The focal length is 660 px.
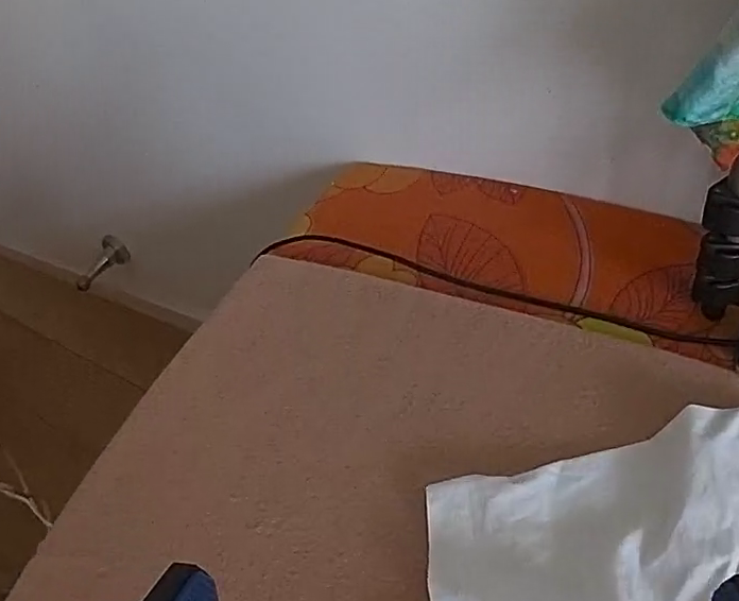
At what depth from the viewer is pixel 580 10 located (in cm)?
31.2

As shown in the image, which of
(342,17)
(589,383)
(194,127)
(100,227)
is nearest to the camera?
(589,383)

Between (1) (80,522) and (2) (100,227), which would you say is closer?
(1) (80,522)

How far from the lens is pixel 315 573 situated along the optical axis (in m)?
0.258

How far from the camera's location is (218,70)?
0.495 meters

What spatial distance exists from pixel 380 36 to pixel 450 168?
0.102 metres

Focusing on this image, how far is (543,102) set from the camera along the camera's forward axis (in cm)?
36.8

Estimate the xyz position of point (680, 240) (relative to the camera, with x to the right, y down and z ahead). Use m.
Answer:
(0.173, -0.038, 0.343)

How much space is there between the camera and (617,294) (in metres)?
0.328

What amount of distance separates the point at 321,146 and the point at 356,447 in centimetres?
27.9

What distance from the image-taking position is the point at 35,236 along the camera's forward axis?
1034mm

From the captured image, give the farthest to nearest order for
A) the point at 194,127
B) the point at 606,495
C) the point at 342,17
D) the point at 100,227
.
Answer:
the point at 100,227, the point at 194,127, the point at 342,17, the point at 606,495

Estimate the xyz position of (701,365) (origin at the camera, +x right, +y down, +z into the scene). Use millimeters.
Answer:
(153, 27, 278)

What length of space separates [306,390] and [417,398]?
0.192 feet

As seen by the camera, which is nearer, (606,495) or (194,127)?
(606,495)

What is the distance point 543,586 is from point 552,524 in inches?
1.07

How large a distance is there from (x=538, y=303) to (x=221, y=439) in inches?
6.95

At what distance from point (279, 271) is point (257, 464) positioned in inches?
5.27

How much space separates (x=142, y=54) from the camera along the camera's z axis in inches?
20.67

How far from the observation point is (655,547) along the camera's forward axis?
0.225 m

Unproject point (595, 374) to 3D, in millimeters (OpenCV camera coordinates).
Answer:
(104, 33, 291)

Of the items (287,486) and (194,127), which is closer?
(287,486)

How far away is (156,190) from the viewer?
2.257 ft
